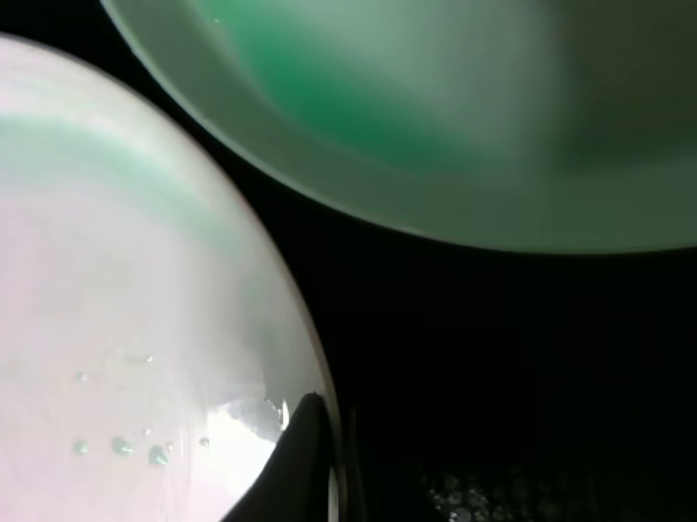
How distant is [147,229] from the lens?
0.102m

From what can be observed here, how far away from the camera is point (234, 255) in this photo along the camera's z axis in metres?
0.100

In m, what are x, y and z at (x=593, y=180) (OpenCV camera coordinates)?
(0.043, -0.014, 0.085)

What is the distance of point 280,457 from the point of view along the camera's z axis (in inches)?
2.65

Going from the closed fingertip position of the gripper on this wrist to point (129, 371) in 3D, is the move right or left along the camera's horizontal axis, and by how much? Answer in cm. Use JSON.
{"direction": "left", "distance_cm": 4.6}

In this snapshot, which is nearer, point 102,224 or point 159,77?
point 159,77

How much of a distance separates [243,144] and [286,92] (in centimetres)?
2.0

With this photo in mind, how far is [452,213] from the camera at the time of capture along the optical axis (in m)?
0.082

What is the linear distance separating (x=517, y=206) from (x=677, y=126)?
3.3 centimetres

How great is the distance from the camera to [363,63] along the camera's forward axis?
0.094 metres

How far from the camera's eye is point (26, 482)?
0.368 ft

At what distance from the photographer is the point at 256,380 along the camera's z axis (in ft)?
0.331

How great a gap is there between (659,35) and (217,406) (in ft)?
0.371

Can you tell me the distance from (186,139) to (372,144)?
0.040m

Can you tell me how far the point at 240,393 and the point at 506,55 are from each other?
0.286 feet

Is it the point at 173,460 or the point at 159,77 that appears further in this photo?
the point at 173,460

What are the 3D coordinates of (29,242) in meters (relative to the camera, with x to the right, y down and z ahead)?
(-0.076, -0.004, 0.108)

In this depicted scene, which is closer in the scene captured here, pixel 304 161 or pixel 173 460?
pixel 304 161

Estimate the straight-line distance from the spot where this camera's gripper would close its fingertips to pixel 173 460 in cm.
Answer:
3.9

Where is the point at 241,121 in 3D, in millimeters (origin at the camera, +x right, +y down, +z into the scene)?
(-19, -25, 84)

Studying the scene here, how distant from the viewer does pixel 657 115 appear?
0.086 meters

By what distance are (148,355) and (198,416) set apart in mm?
18

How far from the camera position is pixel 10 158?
4.19 inches

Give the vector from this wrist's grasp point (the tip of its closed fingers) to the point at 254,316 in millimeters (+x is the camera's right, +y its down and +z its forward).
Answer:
(-16, -23, 5)
